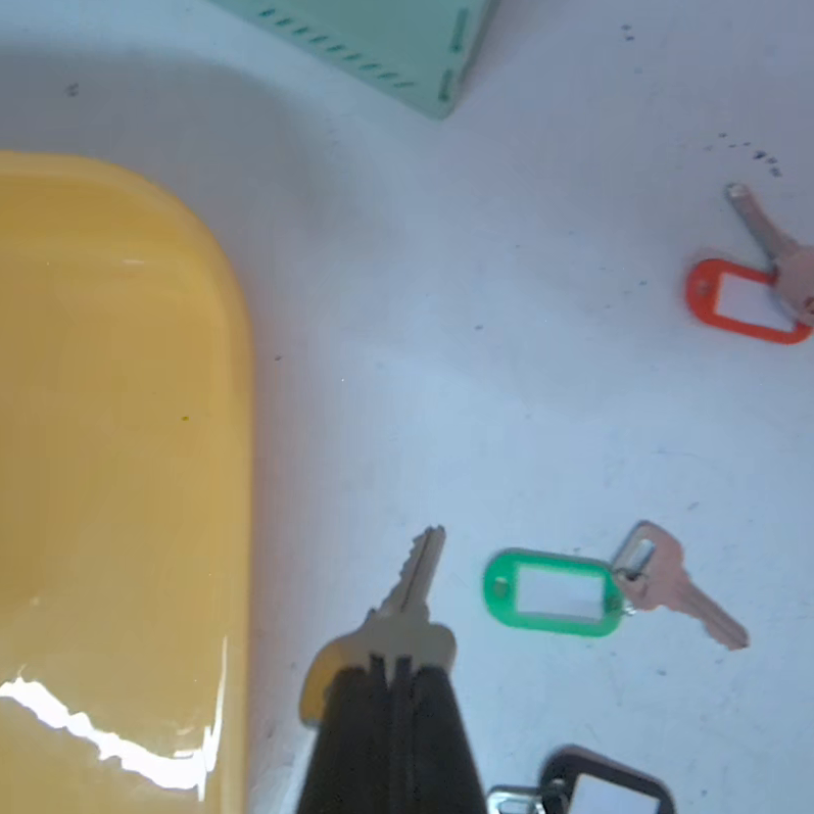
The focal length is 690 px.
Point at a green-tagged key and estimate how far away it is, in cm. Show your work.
Position in the image: (551, 592)
Opposite edges: (483, 584), (623, 602)
Size in the image = √((623 − 483)² + (602 − 584)²) = 141 px
Physical size ≈ 4.9 cm
Depth = focal length × physical size / size in the image = 690 × 4.9 / 141 = 24.0 cm
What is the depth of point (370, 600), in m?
0.23
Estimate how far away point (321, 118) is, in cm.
24.3
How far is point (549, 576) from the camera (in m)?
0.24
